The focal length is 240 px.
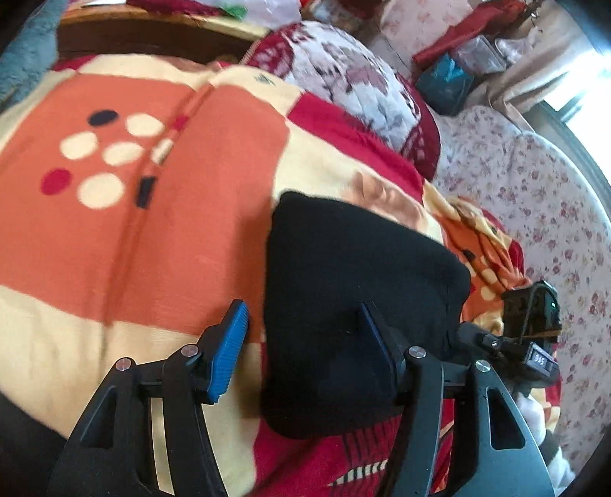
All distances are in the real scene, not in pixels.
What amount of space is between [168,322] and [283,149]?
177mm

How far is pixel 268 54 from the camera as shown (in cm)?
32.9

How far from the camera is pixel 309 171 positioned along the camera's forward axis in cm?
22.4

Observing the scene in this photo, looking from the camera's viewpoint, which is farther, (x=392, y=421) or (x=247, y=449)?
(x=392, y=421)

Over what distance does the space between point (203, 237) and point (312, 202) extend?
7.2cm

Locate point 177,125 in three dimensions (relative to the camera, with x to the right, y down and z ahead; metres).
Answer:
(-0.110, -0.107, 0.162)

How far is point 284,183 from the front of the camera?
0.661 ft

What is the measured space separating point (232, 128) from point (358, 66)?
0.389 m

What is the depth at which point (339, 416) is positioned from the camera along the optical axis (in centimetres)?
9.9

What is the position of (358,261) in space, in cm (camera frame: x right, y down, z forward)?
(3.3, 0.8, 14.5)

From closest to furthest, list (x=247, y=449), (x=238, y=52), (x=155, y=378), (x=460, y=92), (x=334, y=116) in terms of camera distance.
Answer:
(x=155, y=378) → (x=247, y=449) → (x=334, y=116) → (x=238, y=52) → (x=460, y=92)

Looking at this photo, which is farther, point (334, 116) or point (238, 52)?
point (238, 52)

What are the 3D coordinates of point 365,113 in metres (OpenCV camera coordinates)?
(0.123, -0.273, 0.411)

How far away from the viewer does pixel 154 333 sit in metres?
0.092

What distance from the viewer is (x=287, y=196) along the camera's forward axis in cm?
15.8

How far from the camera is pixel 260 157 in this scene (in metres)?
0.192

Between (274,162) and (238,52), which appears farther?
(238,52)

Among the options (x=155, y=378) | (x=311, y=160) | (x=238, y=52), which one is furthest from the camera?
(x=238, y=52)

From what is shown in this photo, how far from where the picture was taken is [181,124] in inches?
6.46

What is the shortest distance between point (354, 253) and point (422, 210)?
0.263m

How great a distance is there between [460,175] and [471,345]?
57.6cm

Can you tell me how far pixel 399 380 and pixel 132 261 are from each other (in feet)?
0.452

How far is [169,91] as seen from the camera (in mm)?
181
